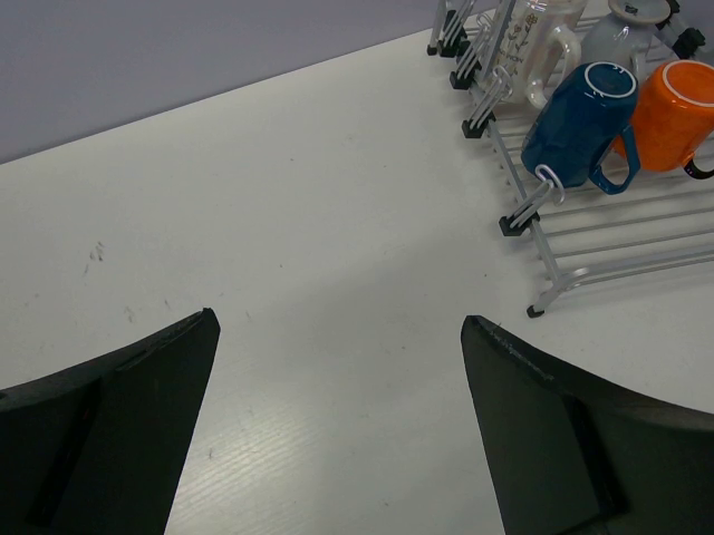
If the dish rack at <594, 236> were slid sideways to the farther side edge of the photo, which edge would it reach, left or right?
left
If you covered the half of the photo that doesn't show the white mug at <539, 33>, which half would stay visible, left or right?
right
Looking from the camera, should the label 'the white mug at <539, 33> is on the left of the orange mug at <673, 117>' be rejected?
no
